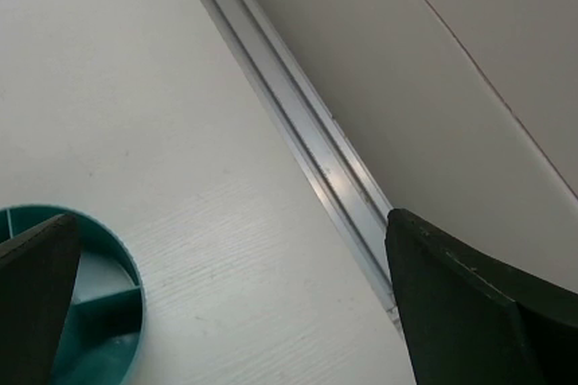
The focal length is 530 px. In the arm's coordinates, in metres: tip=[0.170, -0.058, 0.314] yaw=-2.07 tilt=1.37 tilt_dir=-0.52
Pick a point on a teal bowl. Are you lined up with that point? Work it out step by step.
Teal bowl: pixel (102, 333)
Where the gripper would land if lowered straight down: (200, 364)
Gap right in the picture ≈ -0.071 m
Gap up in the picture ≈ 0.016 m
Picture right, in the arm's axes = (cos(yaw), sin(yaw)) = (cos(-2.07), sin(-2.07)) = (-0.479, -0.878)
Picture up, in the arm's axes = (-sin(yaw), cos(yaw)) = (0.878, -0.479)
Move = gap right × picture right + gap up × picture up = -0.071 × (-0.479, -0.878) + 0.016 × (0.878, -0.479) = (0.048, 0.055) m
Target = tip + move = (0.170, -0.058) + (0.048, 0.055) = (0.218, -0.003) m
Length of the move = √(0.048² + 0.055²) = 0.073 m
Lined up (within 0.02 m)? 0.073 ≥ 0.02, so no
